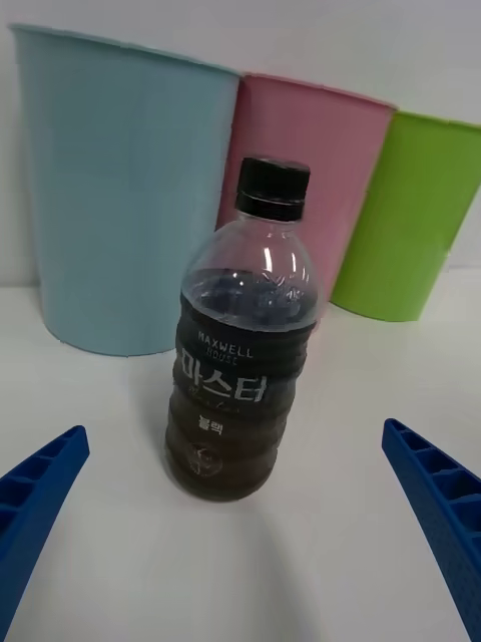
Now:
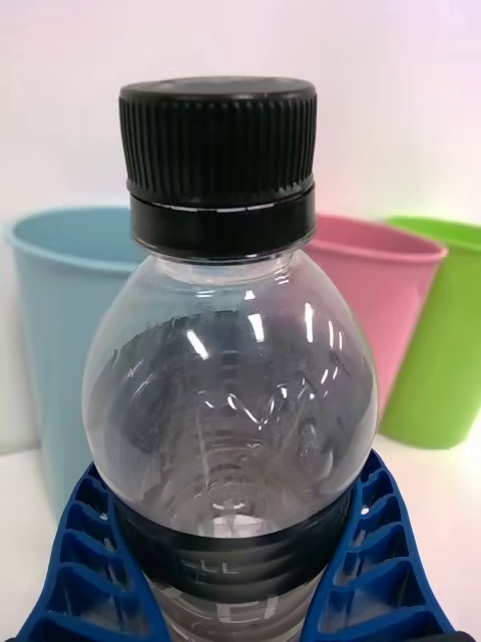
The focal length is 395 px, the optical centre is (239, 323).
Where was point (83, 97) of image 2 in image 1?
out of view
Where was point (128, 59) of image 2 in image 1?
out of view
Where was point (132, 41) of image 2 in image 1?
out of view
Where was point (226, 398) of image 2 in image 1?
out of view
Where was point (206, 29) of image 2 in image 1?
out of view
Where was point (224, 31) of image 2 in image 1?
out of view
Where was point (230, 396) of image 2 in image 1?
out of view
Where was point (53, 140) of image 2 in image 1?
out of view
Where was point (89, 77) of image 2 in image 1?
out of view
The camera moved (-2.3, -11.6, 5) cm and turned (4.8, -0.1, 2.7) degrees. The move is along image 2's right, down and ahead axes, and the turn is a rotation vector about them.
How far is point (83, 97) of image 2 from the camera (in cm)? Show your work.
Match in image 1: out of view, so can't triangulate
Depth by eye ≈ 27.5 cm
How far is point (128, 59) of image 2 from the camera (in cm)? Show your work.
Match in image 1: out of view, so can't triangulate
Depth by eye ≈ 27.8 cm
